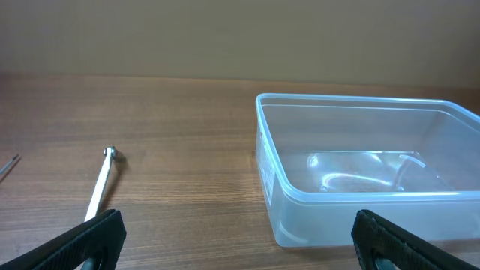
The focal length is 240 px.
Depth-wise, along the approach, the container at (x=376, y=154) lies in front of the fingers by 279 mm.
Horizontally, the container at (x=376, y=154) is offset from the gripper to the right.
